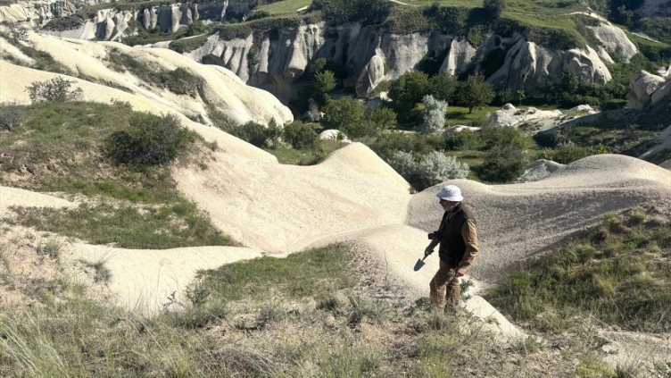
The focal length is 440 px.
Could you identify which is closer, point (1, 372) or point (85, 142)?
point (1, 372)

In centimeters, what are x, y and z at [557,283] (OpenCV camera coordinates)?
(528, 225, 1047)

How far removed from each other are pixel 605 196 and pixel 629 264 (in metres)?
5.33

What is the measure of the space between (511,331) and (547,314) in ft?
5.20

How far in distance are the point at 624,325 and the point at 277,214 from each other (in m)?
12.7

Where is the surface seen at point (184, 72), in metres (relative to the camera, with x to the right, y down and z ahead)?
(-13.81, -10.59, 40.12)

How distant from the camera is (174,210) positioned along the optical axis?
1535 cm

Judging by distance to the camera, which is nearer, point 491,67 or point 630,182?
point 630,182

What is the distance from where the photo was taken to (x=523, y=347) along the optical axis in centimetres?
489

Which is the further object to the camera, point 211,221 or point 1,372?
point 211,221

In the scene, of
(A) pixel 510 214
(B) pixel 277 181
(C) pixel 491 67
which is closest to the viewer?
(A) pixel 510 214

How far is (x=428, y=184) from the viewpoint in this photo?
26328 millimetres

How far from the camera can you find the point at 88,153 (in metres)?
16.3

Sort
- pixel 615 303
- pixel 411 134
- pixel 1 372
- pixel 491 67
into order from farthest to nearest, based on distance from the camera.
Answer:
1. pixel 491 67
2. pixel 411 134
3. pixel 615 303
4. pixel 1 372

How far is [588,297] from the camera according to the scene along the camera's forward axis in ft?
30.2

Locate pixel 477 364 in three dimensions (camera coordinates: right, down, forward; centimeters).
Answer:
(146, 179, 450)

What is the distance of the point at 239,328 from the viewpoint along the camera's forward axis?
553cm

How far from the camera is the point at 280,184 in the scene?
1955 centimetres

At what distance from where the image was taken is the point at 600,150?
34.0m

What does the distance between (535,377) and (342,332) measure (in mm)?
2106

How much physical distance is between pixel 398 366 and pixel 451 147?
3794cm

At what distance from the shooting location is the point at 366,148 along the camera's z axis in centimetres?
2612

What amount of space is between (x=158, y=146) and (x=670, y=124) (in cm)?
3915
